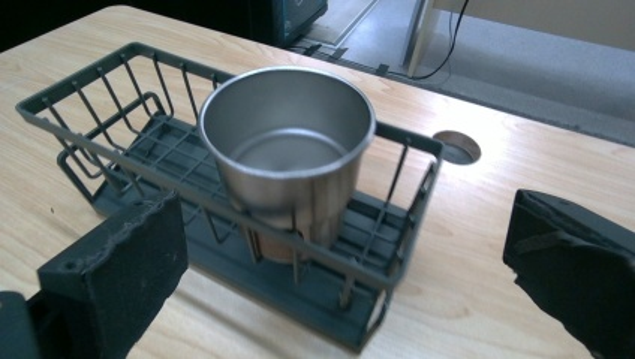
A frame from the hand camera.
The estimated depth of the metal cup from the camera is 19 cm.
A grasp on the metal cup requires a jaw opening of about 8 cm.
